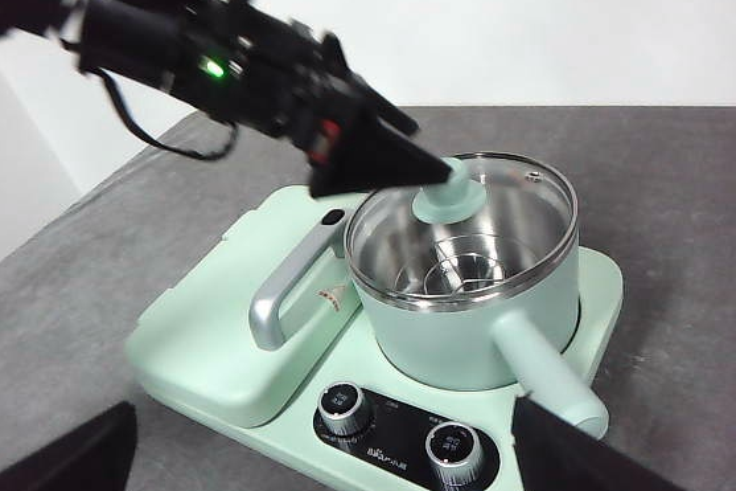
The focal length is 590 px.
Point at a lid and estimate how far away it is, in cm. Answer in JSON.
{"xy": [423, 252], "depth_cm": 44.0}
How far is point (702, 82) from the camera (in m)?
0.654
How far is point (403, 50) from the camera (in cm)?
83.4
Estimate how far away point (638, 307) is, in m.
0.489
